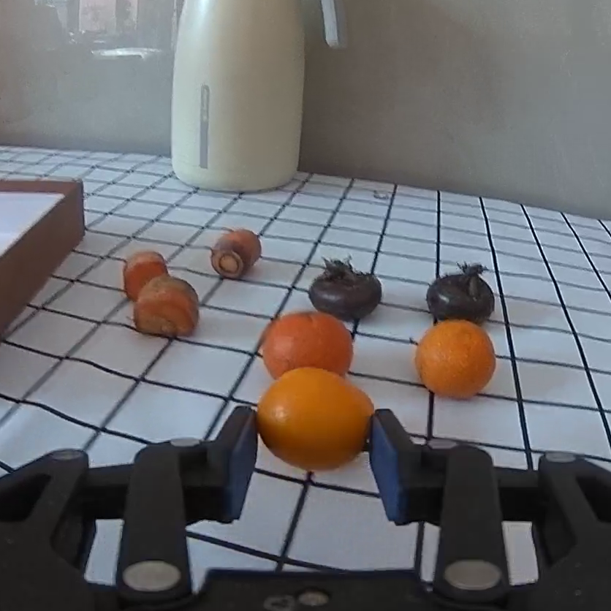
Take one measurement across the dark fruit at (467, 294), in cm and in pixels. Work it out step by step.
Real size ≈ 4.1 cm
Endpoints: (427, 294), (493, 294)
Size in pixels = 493 - 427 = 66 px
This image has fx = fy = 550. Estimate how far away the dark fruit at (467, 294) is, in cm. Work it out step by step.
Depth = focal length × real size / size in pixels = 550 × 4.1 / 66 = 34.2 cm
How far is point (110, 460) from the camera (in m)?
0.207
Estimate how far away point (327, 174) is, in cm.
62.3
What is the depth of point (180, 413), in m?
0.239
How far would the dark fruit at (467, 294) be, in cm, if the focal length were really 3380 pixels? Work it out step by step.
Depth = focal length × real size / size in pixels = 3380 × 4.1 / 66 = 210.0 cm
